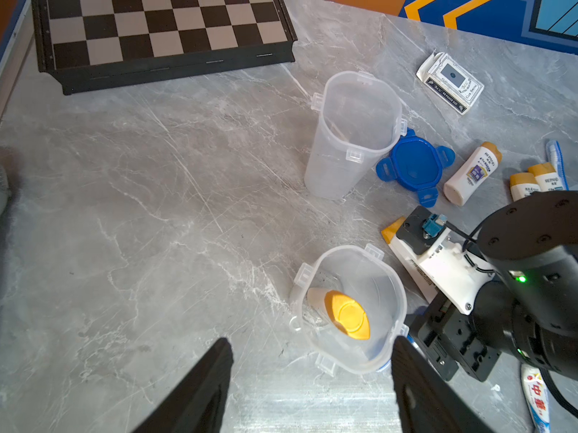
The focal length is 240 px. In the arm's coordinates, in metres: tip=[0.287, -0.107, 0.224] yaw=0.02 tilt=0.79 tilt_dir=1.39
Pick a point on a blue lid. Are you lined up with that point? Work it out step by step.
Blue lid: at (415, 163)
Spot straight below the gripper: (278, 312)
Gap right in the image ≈ 0.201 m
Gap up in the image ≈ 0.198 m
Image right, in the arm's axes = (cos(yaw), sin(yaw)) = (cos(0.02), sin(0.02)) = (1.000, 0.020)
Image up, in the arm's axes = (-sin(yaw), cos(yaw)) = (-0.020, 1.000)
Move = gap right * image right + gap up * image up = 0.201 * (1.000, 0.020) + 0.198 * (-0.020, 1.000) = (0.197, 0.202) m
New position = tip + move = (0.287, -0.107) + (0.197, 0.202) = (0.484, 0.095) m
Length of the move = sqrt(0.197^2 + 0.202^2) = 0.282 m
Lined up (within 0.02 m)? 0.282 >= 0.02, so no
